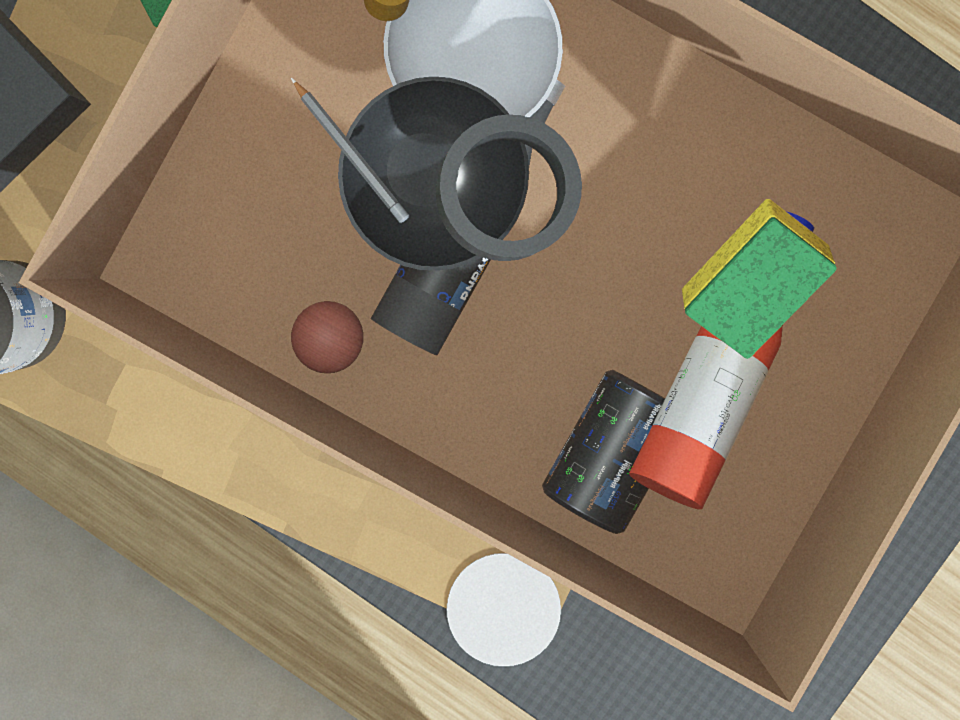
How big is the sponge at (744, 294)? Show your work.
True size ≈ 9.9 cm
Opposite edges: (710, 331), (806, 228)
Size in pixels = √((806 − 710)² + (331 − 228)²) = 141 px
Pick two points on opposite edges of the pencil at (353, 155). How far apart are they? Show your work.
True size ≈ 12.9 cm
Opposite edges: (291, 78), (404, 219)
Size in pixels = √((404 − 291)² + (219 − 78)²) = 181 px
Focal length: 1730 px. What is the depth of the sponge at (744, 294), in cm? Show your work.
Distance from the camera = focal length × true size / size in pixels = 1730 × 9.9 / 141 = 121.5 cm
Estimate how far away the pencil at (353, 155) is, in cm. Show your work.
Distance from the camera = focal length × true size / size in pixels = 1730 × 12.9 / 181 = 123.3 cm
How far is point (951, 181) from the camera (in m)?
1.335
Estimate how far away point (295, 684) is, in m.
2.183
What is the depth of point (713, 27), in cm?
125.9
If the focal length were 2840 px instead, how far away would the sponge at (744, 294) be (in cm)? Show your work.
Distance from the camera = focal length × true size / size in pixels = 2840 × 9.9 / 141 = 199.4 cm
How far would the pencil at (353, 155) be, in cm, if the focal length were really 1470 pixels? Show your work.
Distance from the camera = focal length × true size / size in pixels = 1470 × 12.9 / 181 = 104.8 cm
